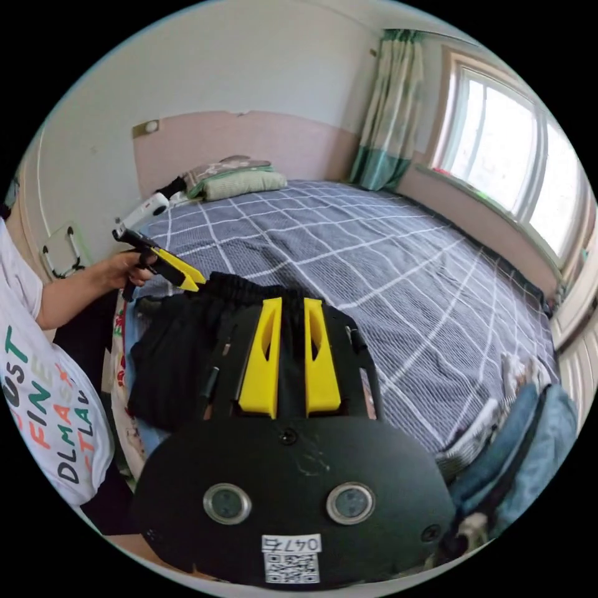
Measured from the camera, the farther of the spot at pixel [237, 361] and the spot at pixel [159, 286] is the spot at pixel [159, 286].
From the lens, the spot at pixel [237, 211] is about 64.3 cm away.
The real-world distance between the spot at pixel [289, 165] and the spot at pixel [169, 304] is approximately 141.8 cm.
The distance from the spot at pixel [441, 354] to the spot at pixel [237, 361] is 42.5 cm.
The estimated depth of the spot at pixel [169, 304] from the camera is 26.4 cm.
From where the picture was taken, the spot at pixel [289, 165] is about 114.9 cm away.
